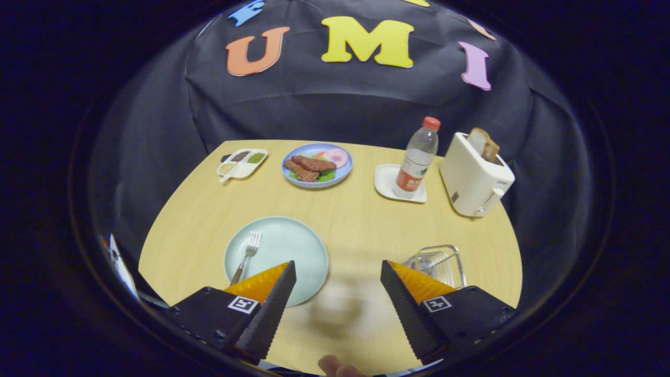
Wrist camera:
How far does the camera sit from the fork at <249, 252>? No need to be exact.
28 centimetres.
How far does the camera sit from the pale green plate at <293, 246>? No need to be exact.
31 centimetres.
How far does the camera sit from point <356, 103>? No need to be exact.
56 centimetres.
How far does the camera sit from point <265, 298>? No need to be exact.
7 centimetres.
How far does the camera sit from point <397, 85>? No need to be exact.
47 centimetres.
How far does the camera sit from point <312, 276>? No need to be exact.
26 centimetres.
